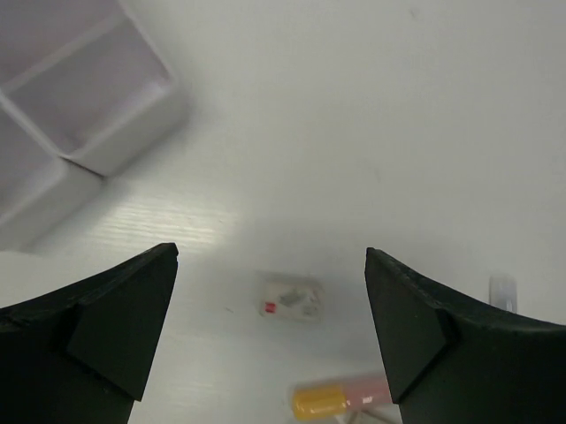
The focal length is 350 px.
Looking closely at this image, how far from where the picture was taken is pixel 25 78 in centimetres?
22.0

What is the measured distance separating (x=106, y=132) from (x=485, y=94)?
0.35 meters

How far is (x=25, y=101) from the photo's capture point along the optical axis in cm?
22.7

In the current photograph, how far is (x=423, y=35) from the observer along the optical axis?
0.34 meters

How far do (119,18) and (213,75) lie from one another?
3.27 inches

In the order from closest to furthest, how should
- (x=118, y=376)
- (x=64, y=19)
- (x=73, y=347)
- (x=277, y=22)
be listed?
(x=73, y=347) < (x=118, y=376) < (x=64, y=19) < (x=277, y=22)

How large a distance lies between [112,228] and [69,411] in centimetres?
23.9

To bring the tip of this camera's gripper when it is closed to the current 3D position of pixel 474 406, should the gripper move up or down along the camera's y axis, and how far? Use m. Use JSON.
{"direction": "down", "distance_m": 0.023}

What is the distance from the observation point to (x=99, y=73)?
0.889 feet

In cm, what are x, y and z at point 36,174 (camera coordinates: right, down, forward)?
(-20.0, -3.3, 27.8)

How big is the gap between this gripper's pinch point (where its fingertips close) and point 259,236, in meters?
0.16

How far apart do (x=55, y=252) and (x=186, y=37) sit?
219 mm

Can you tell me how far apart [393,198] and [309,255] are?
0.313ft

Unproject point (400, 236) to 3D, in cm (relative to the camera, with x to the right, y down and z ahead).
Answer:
(10.9, 2.0, 32.3)

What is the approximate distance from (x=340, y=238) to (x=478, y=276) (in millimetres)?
141

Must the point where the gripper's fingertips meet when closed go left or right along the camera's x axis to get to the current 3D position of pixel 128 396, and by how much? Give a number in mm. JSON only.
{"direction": "left", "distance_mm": 41}

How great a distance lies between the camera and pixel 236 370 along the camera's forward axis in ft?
0.98

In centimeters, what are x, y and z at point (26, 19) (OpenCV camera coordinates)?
(-18.0, -13.7, 24.1)

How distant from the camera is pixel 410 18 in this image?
1.110 feet

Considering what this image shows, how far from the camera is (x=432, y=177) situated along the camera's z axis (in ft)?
1.08

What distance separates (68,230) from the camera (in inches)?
11.41

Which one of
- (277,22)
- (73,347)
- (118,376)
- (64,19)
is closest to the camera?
(73,347)

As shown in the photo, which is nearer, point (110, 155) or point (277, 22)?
point (110, 155)

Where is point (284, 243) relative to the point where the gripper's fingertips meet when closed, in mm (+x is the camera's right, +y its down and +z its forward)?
(7, 9, 161)

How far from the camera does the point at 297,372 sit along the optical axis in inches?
12.02

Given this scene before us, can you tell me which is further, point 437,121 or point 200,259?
point 437,121

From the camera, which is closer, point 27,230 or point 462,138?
point 27,230
